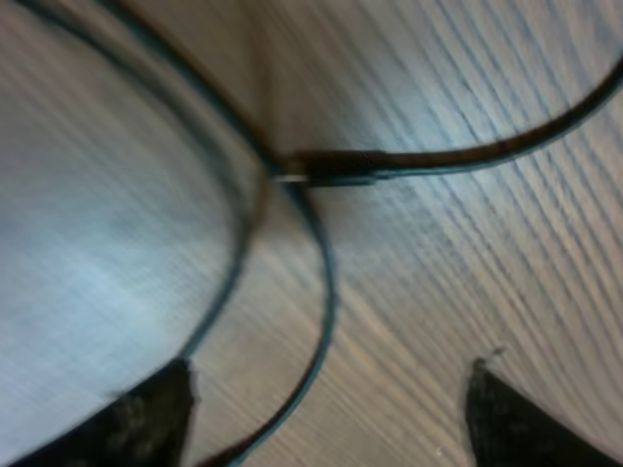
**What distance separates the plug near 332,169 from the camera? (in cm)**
14.1 centimeters

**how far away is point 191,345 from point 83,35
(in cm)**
11.3 centimeters

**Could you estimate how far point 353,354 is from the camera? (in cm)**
17.7 centimeters

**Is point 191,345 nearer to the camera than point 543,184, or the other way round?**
Point 543,184

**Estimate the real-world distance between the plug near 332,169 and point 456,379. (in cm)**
11.5 centimeters

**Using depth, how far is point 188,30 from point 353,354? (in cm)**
13.3 centimeters

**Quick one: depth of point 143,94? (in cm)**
12.8 centimeters

